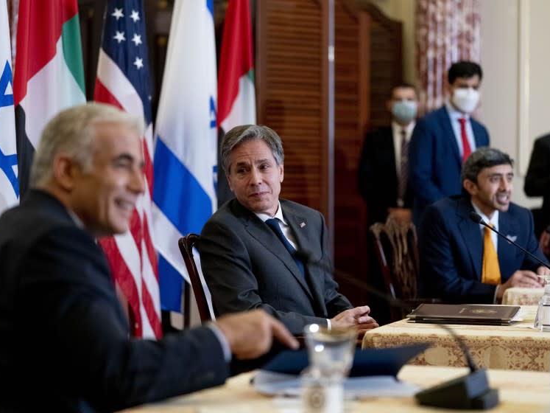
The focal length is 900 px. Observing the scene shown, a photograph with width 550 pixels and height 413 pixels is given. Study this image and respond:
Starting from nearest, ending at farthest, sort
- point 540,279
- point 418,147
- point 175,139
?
point 540,279
point 175,139
point 418,147

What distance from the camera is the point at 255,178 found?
2.93 meters

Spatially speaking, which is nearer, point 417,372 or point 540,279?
point 417,372

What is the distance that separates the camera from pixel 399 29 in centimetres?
719

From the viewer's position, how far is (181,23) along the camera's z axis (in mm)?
4748

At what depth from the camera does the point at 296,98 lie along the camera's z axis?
6.13 m

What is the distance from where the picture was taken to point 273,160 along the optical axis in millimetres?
3008

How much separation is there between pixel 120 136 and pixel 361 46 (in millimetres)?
5496

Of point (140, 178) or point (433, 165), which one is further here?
point (433, 165)

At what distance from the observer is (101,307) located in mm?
1393

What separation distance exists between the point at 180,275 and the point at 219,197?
58cm

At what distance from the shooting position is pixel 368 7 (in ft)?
23.0

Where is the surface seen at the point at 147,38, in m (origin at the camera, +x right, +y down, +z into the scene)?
(-0.87, -1.14, 6.15)

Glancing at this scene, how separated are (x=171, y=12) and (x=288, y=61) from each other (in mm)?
880

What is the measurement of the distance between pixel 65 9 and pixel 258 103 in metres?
2.03

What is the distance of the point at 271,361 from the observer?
1.67m

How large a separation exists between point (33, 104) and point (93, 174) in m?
2.55

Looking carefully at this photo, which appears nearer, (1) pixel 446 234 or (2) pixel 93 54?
(1) pixel 446 234

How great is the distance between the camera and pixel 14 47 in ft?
16.1

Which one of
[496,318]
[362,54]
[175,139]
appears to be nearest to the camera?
[496,318]

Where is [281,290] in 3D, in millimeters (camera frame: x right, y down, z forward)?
(21, 269, 2885)

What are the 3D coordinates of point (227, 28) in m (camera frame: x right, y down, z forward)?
(-0.27, -1.02, 5.18)

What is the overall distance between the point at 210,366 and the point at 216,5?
4.97 meters
